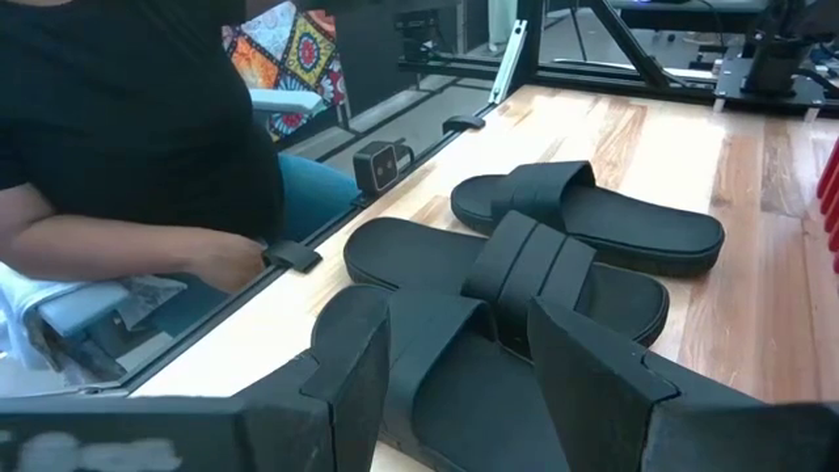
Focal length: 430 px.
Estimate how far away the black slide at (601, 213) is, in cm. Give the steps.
Real size ≈ 23.6 cm
Edge pixels: (465, 181), (723, 242)
Size in the image = √((723 − 465)² + (242 − 181)²) = 265 px
Depth = focal length × real size ÷ size in the image = 430 × 23.6 ÷ 265 = 38.3 cm
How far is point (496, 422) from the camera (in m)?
0.23
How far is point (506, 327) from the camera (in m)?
0.28
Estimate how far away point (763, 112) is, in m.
0.61
